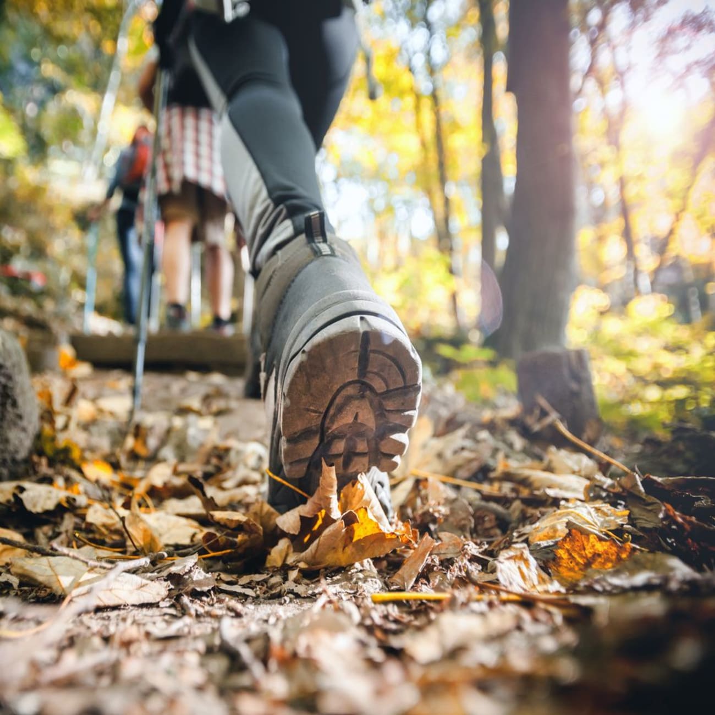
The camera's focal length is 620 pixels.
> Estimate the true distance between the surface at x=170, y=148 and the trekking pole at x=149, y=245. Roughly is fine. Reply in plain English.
Straight line: 40 cm.
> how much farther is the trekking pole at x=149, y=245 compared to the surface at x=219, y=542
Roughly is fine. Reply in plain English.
The trekking pole at x=149, y=245 is farther by 68 cm.
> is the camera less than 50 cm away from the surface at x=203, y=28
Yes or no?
no
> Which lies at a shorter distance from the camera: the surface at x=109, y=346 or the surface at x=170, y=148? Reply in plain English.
That would be the surface at x=170, y=148.
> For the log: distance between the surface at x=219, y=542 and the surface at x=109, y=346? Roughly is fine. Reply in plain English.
Close to 148 cm.
